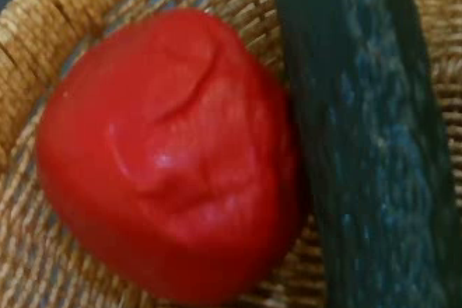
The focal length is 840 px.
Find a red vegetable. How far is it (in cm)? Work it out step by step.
Position in the image: (171, 171)
Edges: (84, 54), (271, 268)
Apparent size = sqrt((271 - 84)^2 + (268 - 54)^2) = 284 px
Real size ≈ 7.5 cm
Depth = focal length * real size / apparent size = 840 * 7.5 / 284 = 22.2 cm
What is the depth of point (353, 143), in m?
0.192
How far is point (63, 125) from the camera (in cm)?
21.4
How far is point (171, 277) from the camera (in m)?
0.221
